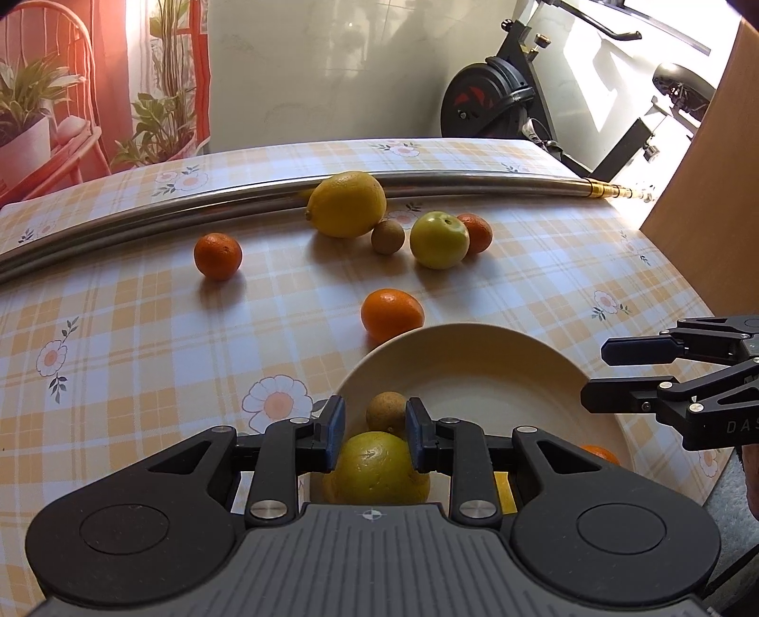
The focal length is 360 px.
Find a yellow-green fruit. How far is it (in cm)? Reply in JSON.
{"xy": [346, 206], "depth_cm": 25.9}
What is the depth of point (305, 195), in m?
0.295
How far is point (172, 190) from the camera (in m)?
0.311
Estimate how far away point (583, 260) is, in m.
0.338
